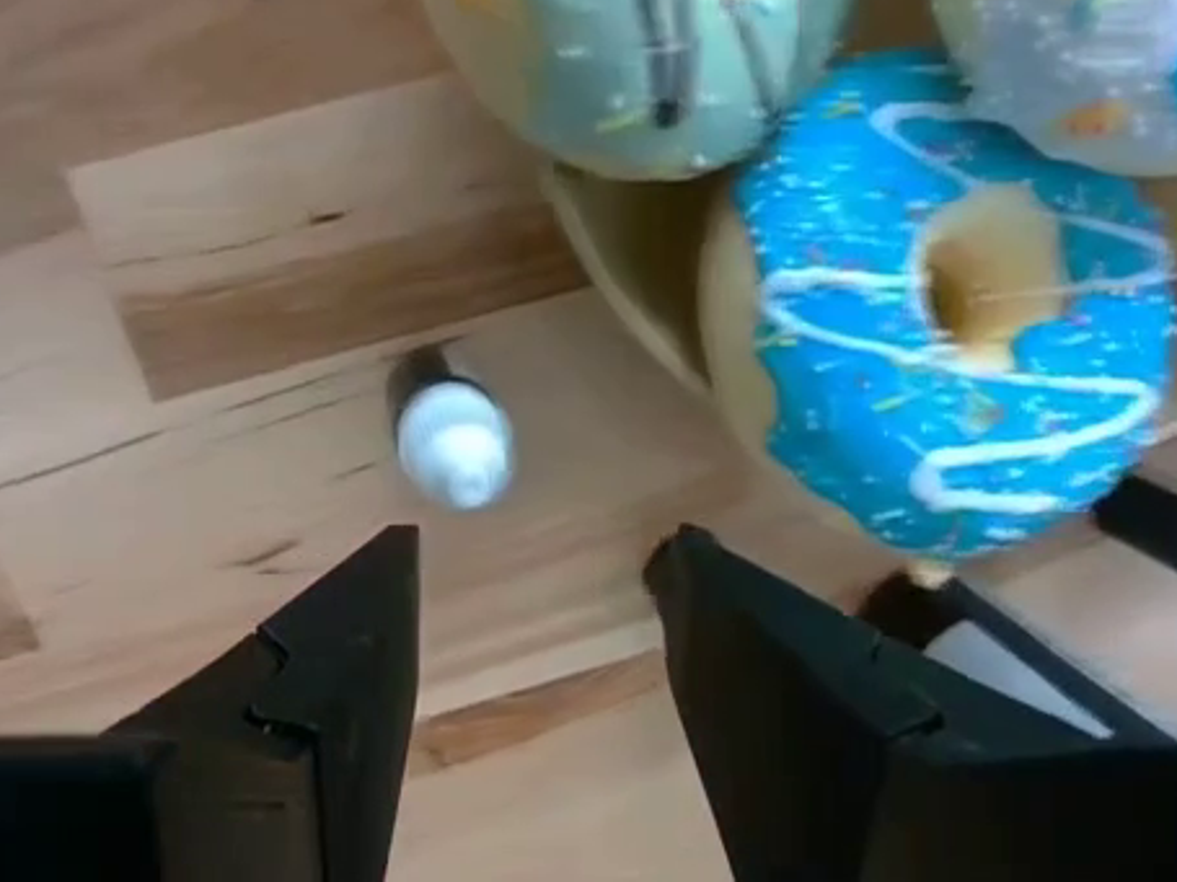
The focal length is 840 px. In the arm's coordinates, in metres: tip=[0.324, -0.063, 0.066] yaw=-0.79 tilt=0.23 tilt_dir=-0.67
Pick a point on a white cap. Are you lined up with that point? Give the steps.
White cap: at (456, 446)
Spot straight below the gripper: (513, 508)
Gap right in the picture ~ -0.008 m
Gap up in the picture ~ 0.011 m
Picture right, in the arm's axes = (cos(yaw), sin(yaw)) = (cos(-0.79), sin(-0.79)) = (0.704, -0.710)
Picture up, in the arm's axes = (-sin(yaw), cos(yaw)) = (0.710, 0.704)
Move = gap right * picture right + gap up * picture up = -0.008 * (0.704, -0.710) + 0.011 * (0.710, 0.704) = (0.002, 0.013) m
Target = tip + move = (0.324, -0.063) + (0.002, 0.013) = (0.326, -0.050) m
Distance to move = sqrt(0.002**2 + 0.013**2) = 0.013 m
Lined up (within 0.02 m)? 0.013 < 0.02, so yes
